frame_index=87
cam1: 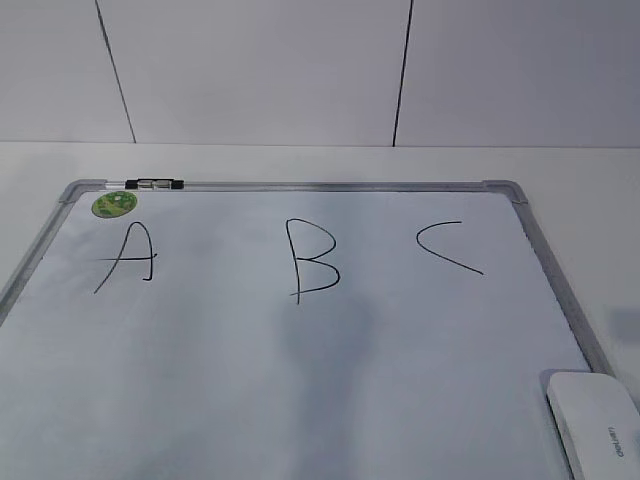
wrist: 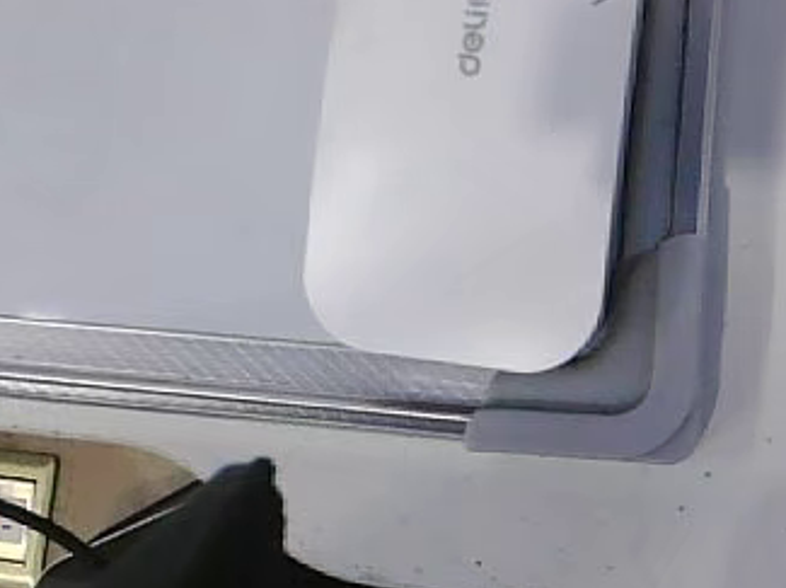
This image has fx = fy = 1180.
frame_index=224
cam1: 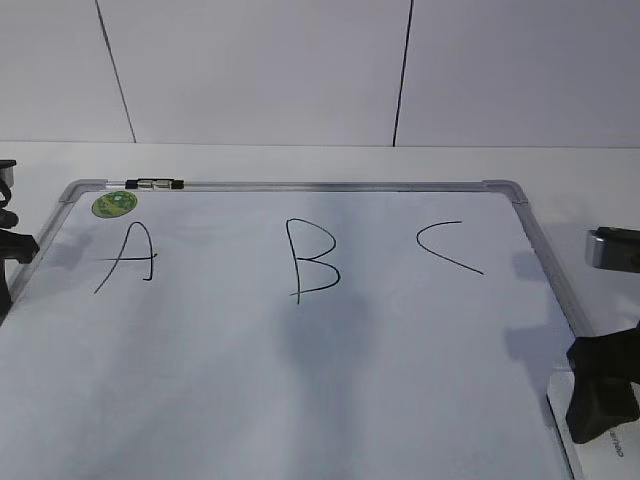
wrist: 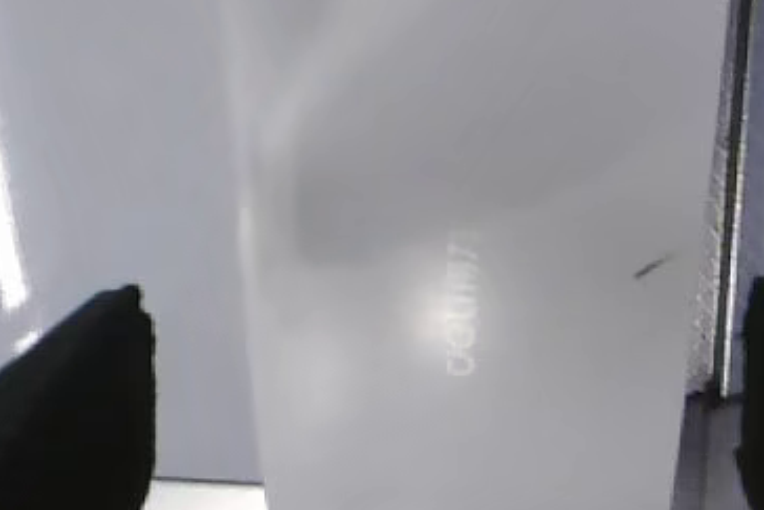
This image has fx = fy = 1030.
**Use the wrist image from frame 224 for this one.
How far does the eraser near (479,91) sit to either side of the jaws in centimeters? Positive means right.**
0.5

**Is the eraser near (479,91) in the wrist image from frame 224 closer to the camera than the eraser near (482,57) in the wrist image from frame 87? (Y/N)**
Y.

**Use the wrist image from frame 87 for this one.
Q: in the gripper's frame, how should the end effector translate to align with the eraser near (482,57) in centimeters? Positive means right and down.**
[-0.7, -1.8]

